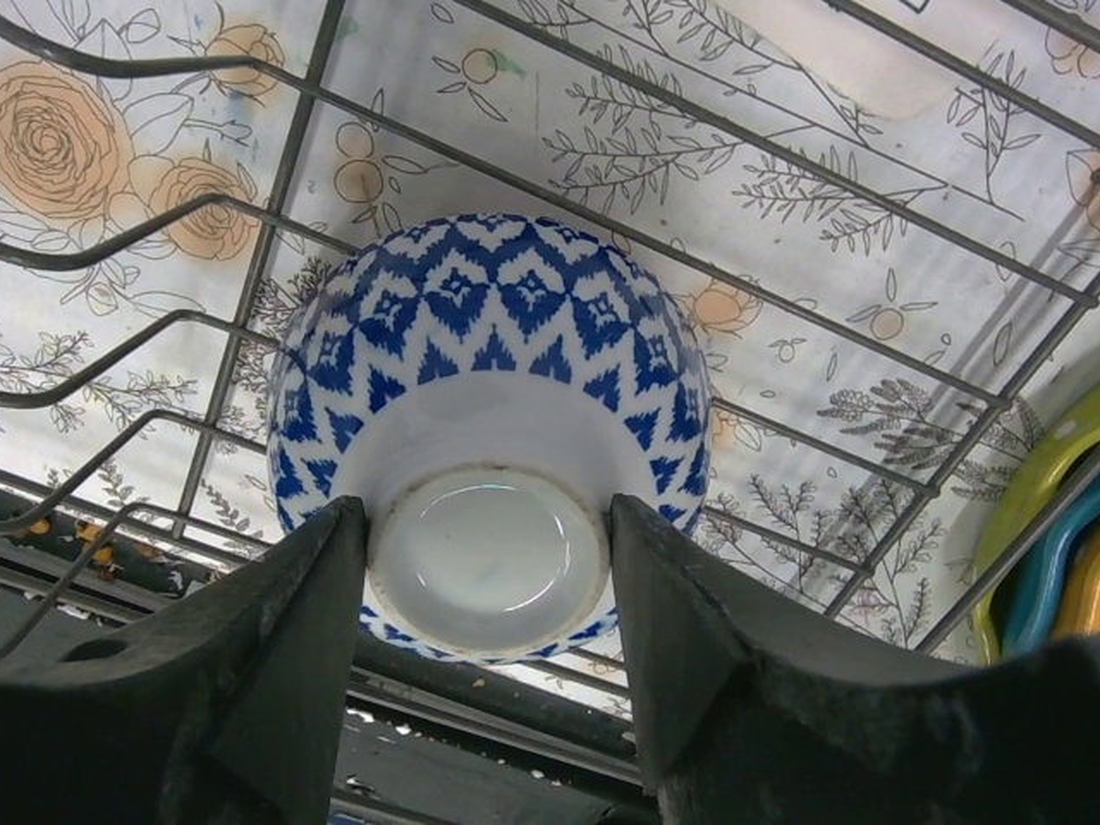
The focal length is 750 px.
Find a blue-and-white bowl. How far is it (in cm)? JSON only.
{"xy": [492, 373], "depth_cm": 13.4}
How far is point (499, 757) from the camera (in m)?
0.29
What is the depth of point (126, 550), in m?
0.26
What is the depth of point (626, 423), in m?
0.14
